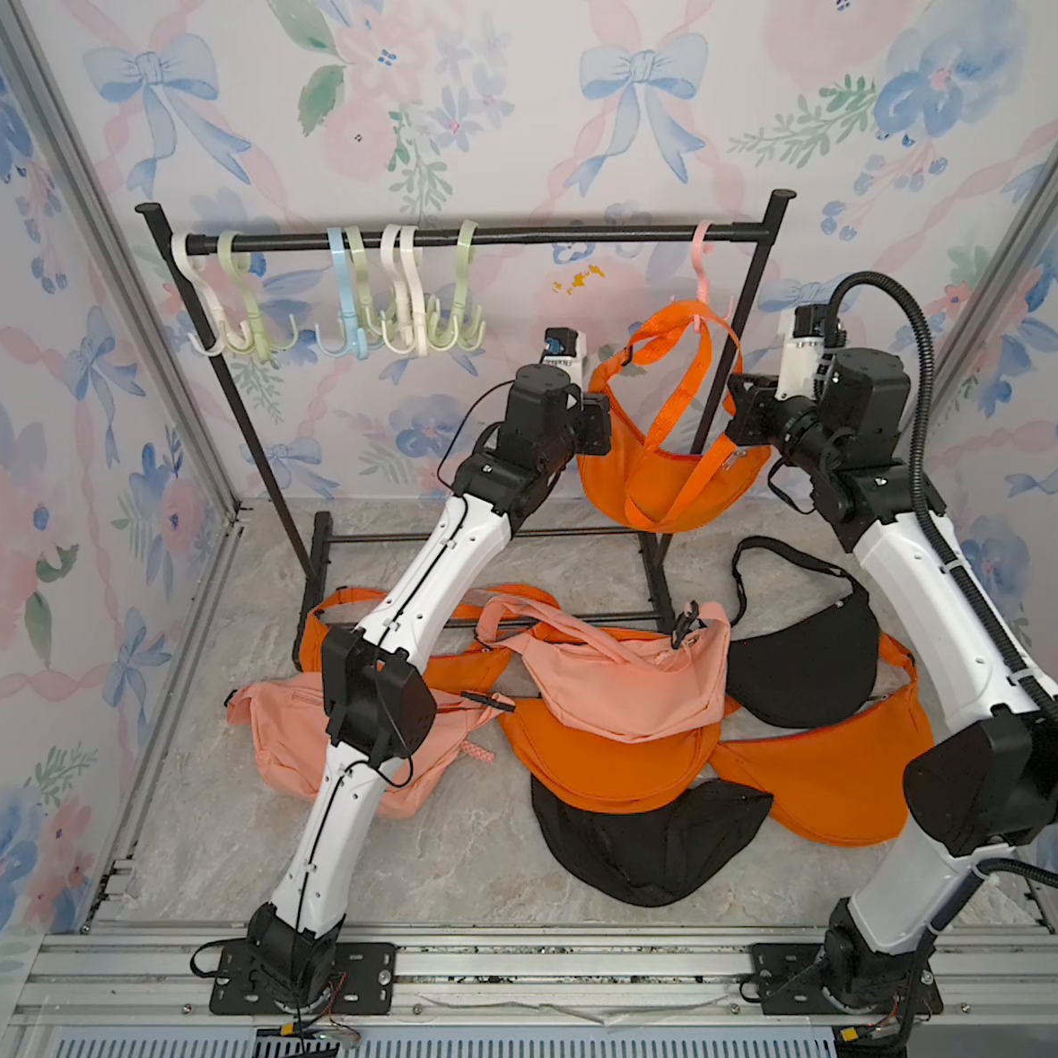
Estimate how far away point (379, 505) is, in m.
1.232
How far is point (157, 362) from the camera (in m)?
1.005
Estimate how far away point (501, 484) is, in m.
0.670
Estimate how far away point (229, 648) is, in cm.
103.9
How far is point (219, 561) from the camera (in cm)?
121.2
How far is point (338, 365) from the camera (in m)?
1.056
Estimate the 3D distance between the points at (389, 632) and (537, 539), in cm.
61.6
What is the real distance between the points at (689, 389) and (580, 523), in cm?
47.1
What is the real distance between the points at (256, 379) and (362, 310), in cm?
40.8
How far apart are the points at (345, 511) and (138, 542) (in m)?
0.347
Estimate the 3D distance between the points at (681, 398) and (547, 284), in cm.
31.3
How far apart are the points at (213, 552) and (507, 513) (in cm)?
78.7
